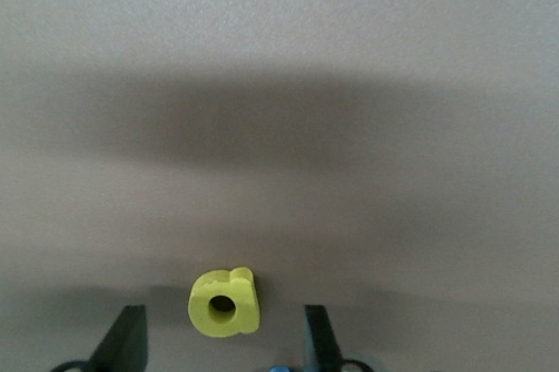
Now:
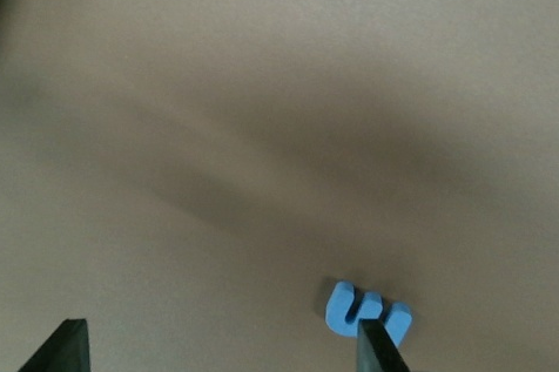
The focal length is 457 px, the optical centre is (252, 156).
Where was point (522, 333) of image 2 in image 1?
[481, 348]
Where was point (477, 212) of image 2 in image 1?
[381, 246]
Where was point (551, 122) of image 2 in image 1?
[413, 127]
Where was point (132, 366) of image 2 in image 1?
out of view
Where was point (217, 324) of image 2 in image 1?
out of view
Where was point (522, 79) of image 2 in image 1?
[364, 94]
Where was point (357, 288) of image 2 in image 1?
[293, 369]
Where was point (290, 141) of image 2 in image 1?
[151, 245]
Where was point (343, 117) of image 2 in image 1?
[196, 200]
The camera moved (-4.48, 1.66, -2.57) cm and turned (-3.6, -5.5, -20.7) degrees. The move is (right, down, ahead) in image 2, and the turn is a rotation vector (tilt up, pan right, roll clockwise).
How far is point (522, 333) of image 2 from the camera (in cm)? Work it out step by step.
In image 1: (481, 348)
Lens distortion: small
Without the rotation = (481, 348) rotated by (3.6, 5.5, 20.7) degrees = (449, 400)
Parallax in x = 449 - 522 = -73 px
Pixels from centre = 449 - 252 = 197 px
Depth = (focal length * move right - pixels from centre * move ahead) / parallax = (457 * (-4.48) - 197 * (-2.57)) / (-73) = (-2047.36 - (-506.29)) / (-73) = -1541.07 / (-73) = 21.1 cm
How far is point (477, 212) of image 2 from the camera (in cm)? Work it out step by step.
In image 1: (381, 246)
Lens distortion: small
Without the rotation = (381, 246) rotated by (3.6, 5.5, 20.7) degrees = (391, 267)
Parallax in x = 391 - 477 = -86 px
Pixels from centre = 391 - 252 = 139 px
Depth = (focal length * move right - pixels from centre * move ahead) / parallax = (457 * (-4.48) - 139 * (-2.57)) / (-86) = (-2047.36 - (-357.23)) / (-86) = -1690.13 / (-86) = 19.7 cm
